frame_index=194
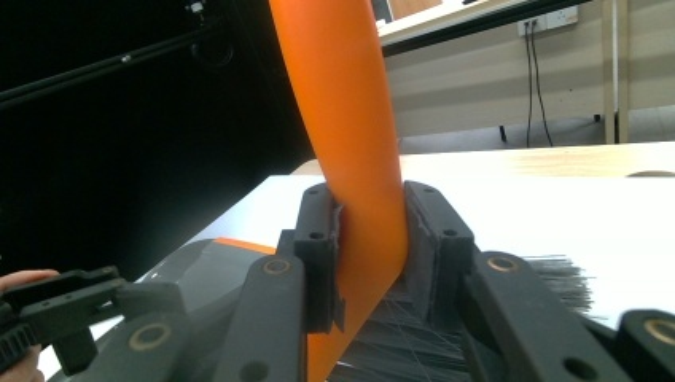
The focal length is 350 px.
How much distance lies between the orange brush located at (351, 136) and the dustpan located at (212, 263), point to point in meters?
0.418
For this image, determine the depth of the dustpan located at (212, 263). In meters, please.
0.450
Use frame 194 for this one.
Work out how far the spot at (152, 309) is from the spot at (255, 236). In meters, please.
0.286
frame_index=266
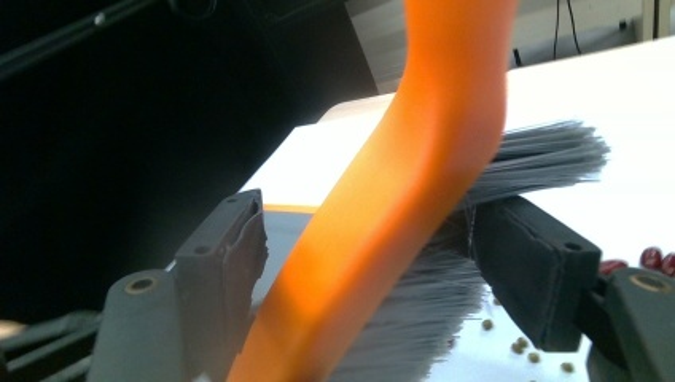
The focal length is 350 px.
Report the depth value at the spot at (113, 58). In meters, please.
1.021
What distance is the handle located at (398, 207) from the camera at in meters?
0.073
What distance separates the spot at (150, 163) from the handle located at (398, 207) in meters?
1.198
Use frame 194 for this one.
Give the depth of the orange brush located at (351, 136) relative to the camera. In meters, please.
0.082
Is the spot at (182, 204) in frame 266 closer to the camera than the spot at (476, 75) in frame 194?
yes
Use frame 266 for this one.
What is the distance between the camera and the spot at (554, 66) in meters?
0.395
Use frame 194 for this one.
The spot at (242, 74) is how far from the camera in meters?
1.494
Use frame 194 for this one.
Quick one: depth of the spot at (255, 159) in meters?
1.537
